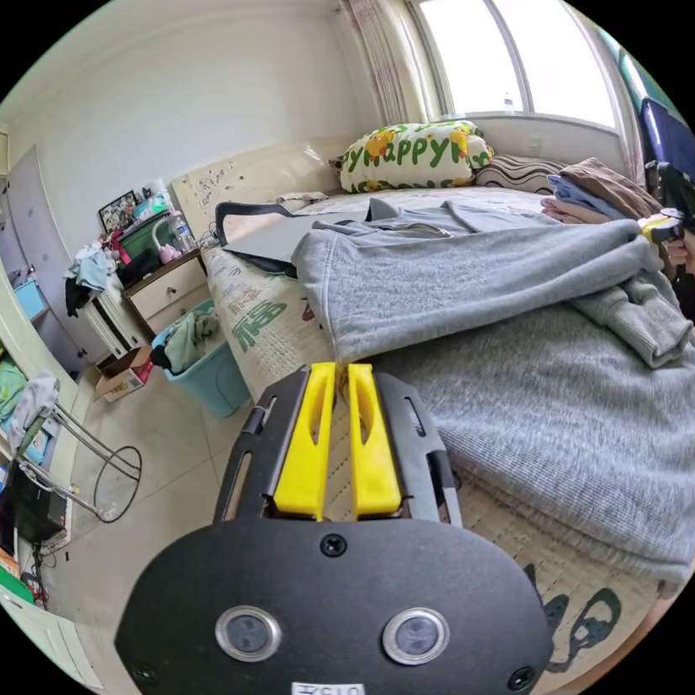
Camera distance of pixel (352, 205)? In cm, please. Roughly is fine. -> The depth is 106 cm.
distance from camera to pixel (494, 206)? In cm, please. Roughly is fine. -> Roughly 60 cm from the viewpoint.
Determine whether pixel (451, 190) is located at a distance greater than 60 cm from the camera. (Y/N) -> Y
